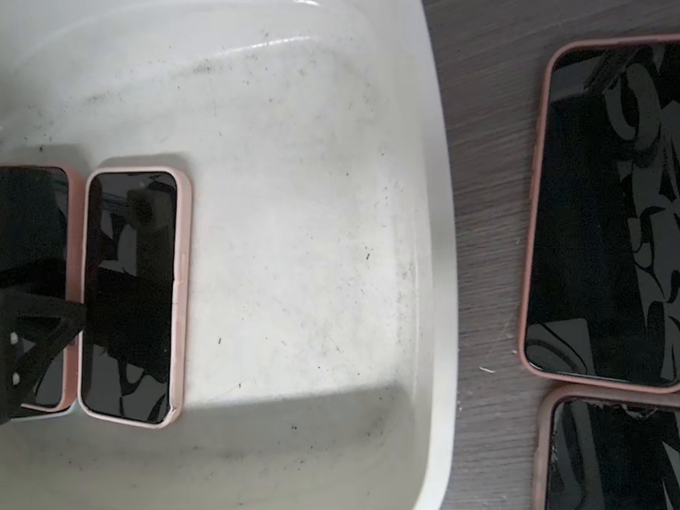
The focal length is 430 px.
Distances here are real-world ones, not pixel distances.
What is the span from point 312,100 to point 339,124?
2.2cm

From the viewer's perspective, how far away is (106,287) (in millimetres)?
276

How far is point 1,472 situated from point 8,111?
230 millimetres

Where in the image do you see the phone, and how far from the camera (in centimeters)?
(27,217), 29.3 centimeters

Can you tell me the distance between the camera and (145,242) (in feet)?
0.887

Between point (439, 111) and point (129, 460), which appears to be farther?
point (129, 460)

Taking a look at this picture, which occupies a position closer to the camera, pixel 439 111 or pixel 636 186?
pixel 439 111

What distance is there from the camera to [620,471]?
195 mm

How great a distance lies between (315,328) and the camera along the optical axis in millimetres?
246

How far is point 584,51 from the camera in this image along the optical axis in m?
0.215

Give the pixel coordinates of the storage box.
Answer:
[433, 243]

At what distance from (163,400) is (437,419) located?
0.183 meters

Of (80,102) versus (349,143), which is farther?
(80,102)

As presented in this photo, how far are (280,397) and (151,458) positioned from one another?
0.098 metres

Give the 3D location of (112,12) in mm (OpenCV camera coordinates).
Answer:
(-127, -125, 253)

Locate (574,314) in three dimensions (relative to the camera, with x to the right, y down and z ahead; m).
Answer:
(0.114, 0.028, 0.207)

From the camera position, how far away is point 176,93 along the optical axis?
28.1cm

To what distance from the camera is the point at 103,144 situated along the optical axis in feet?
0.970

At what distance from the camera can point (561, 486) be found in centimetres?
20.1
